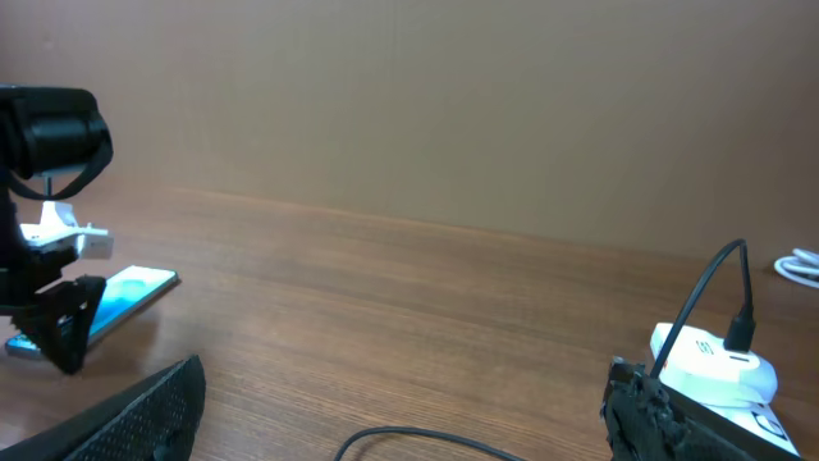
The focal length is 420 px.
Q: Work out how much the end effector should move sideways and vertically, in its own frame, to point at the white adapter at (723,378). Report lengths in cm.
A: 22.1 to the right and 14.2 down
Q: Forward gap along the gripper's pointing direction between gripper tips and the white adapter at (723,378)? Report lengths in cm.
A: 14.8
